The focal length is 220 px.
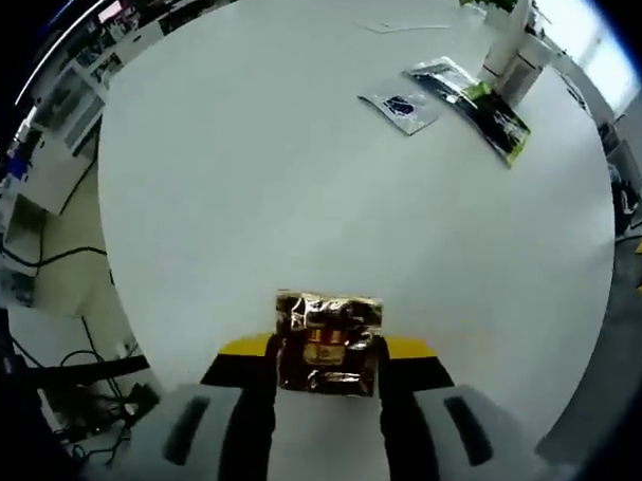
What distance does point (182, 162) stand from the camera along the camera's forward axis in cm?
16.0

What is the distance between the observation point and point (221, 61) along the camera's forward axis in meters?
0.206

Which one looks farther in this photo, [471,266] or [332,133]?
[332,133]

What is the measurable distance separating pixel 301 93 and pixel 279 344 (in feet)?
0.664

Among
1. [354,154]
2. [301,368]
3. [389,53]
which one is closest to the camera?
[301,368]

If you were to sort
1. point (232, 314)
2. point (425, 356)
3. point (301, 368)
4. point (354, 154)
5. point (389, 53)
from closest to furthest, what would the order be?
point (425, 356) → point (301, 368) → point (232, 314) → point (354, 154) → point (389, 53)

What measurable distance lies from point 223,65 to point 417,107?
243mm

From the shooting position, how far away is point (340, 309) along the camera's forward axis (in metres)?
0.113

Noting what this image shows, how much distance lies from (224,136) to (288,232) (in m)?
0.107

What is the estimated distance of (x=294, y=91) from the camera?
17.6 centimetres

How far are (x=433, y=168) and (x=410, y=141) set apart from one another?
0.096 ft

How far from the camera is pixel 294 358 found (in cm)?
10.8

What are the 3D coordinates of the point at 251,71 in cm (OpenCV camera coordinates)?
(-8.2, -19.2, 19.1)

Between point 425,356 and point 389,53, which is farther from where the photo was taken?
point 389,53

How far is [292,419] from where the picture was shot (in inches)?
4.33

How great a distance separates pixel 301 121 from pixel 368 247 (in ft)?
0.380

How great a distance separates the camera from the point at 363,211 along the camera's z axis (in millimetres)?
143

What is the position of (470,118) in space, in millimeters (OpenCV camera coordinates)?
(147, -121, 161)

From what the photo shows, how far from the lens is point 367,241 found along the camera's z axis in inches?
5.43

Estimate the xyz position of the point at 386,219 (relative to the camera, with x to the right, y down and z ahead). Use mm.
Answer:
(43, -14, 141)

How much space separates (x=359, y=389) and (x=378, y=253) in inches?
3.27

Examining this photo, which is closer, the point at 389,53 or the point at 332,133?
the point at 332,133

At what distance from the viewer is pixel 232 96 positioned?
0.589 ft
